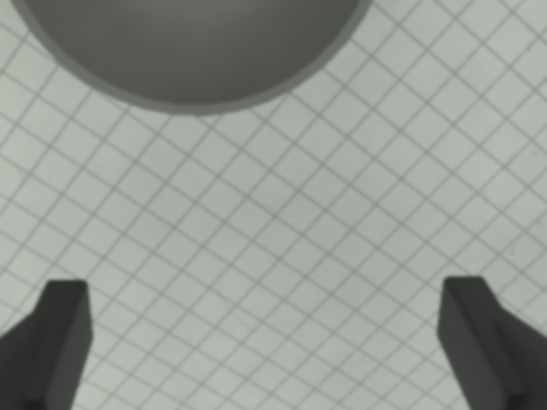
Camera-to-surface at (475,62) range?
The camera is 0.203 meters from the surface at (475,62).
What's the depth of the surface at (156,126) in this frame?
Depth: 0.204 meters.
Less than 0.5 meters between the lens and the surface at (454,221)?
yes
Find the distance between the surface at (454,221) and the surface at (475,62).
Just about 0.053 meters.
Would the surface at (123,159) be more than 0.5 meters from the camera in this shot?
no
